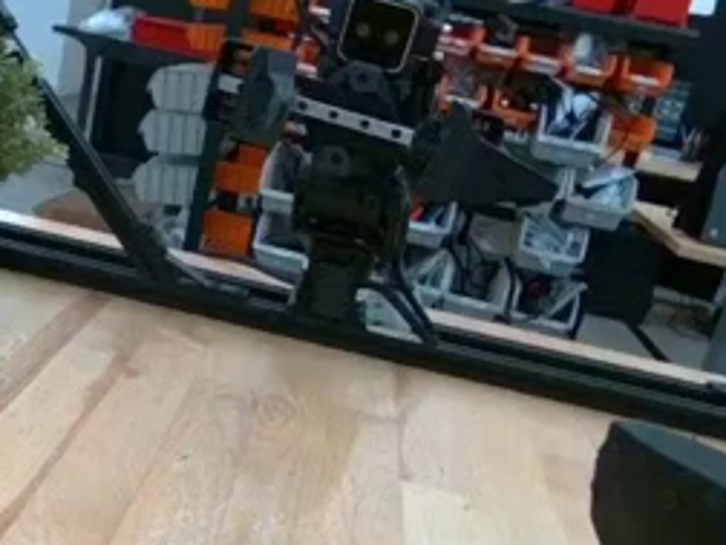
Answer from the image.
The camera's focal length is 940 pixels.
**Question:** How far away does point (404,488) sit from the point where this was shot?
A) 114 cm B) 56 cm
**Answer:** B

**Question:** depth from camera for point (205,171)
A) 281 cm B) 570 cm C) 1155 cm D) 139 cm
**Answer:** A

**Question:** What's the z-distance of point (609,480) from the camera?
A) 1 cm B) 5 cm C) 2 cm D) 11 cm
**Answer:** D

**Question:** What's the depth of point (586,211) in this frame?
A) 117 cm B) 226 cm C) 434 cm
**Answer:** B

